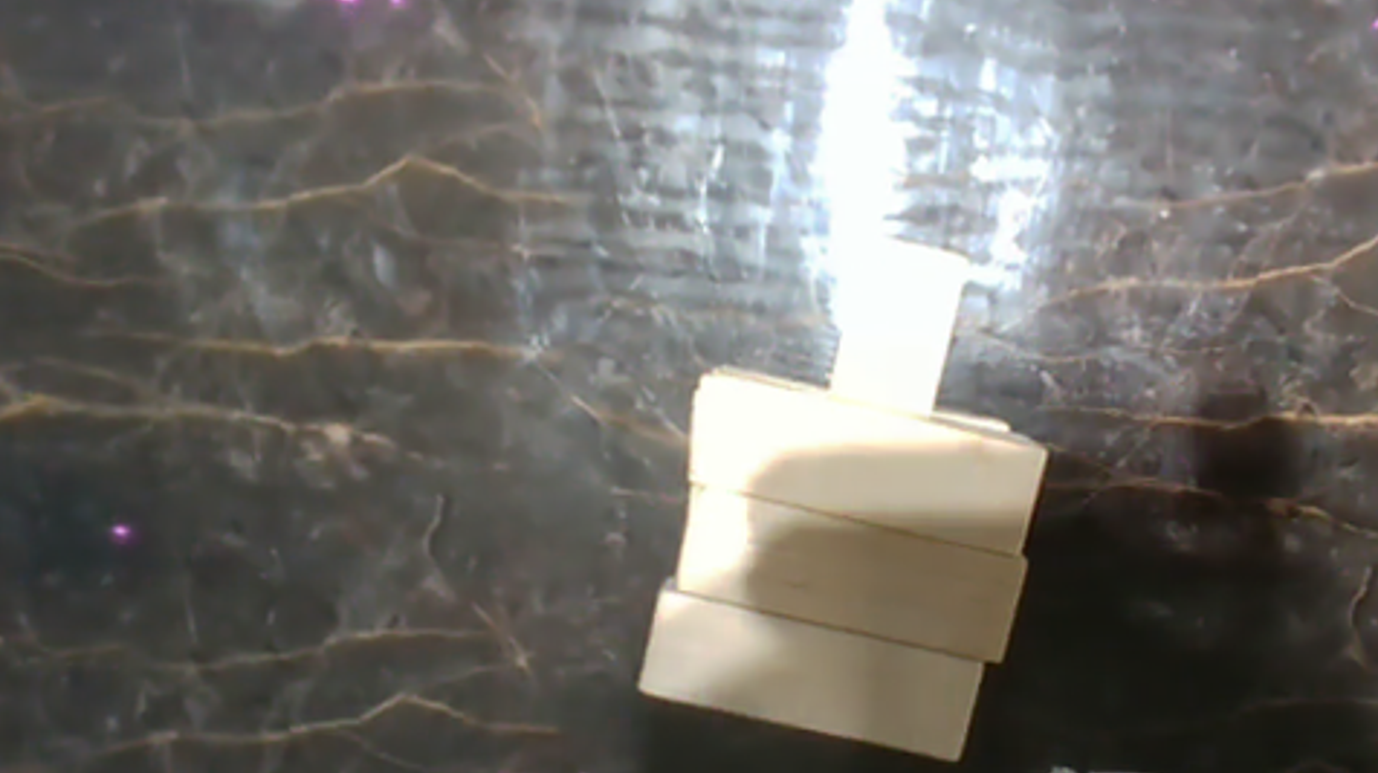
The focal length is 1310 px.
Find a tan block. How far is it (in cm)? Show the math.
Position in the image: (791, 563)
Edge pixels: (688, 538), (1015, 613)
Span in the image = sqrt((1015 - 688)^2 + (613 - 538)^2) = 335 px
Real span: about 7.5 cm
Distance = focal length * real span / span in the image = 1310 * 7.5 / 335 = 29.3 cm
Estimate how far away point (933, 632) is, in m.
0.294
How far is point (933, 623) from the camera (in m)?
0.294
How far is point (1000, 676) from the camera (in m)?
0.370
